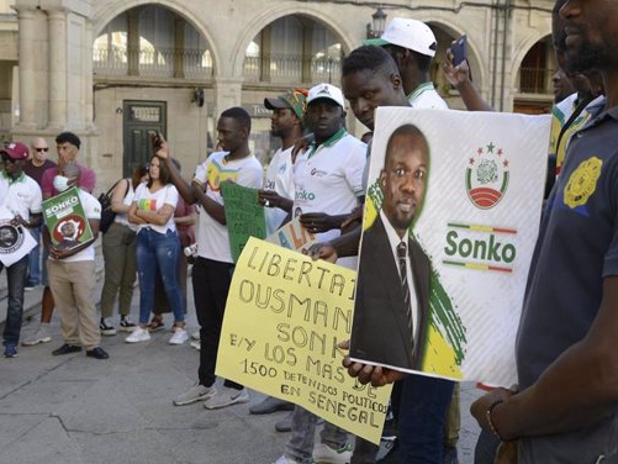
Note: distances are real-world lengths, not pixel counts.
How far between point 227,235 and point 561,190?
13.4 ft

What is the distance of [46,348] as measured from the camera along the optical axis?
7.30 meters

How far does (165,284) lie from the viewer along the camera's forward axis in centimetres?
774

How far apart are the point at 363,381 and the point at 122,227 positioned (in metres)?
6.10

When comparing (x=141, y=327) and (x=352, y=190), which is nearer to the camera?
(x=352, y=190)

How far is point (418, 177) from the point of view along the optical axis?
2022 millimetres

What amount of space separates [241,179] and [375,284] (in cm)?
379

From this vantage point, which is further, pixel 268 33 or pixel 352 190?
pixel 268 33

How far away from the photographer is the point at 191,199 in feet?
19.4

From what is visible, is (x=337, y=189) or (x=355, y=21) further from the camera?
(x=355, y=21)

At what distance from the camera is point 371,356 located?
2091 millimetres

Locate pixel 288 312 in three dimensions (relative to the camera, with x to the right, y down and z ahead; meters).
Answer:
(-0.09, 0.36, 3.67)

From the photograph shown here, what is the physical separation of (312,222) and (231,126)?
5.55 ft

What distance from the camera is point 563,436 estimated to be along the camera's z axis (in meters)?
1.59

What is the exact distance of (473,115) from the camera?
1.95 m

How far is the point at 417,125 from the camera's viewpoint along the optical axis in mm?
2050

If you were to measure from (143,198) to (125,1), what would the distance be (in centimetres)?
1466

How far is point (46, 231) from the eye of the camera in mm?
7326

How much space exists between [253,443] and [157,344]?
283 centimetres

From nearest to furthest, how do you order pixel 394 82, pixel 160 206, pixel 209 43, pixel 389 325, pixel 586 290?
pixel 586 290
pixel 389 325
pixel 394 82
pixel 160 206
pixel 209 43

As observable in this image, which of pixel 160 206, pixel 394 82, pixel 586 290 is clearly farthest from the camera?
pixel 160 206

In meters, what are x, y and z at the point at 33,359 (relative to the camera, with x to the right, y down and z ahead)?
(-2.30, 1.07, 6.95)

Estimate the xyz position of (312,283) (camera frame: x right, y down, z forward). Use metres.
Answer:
(0.02, 0.22, 3.58)
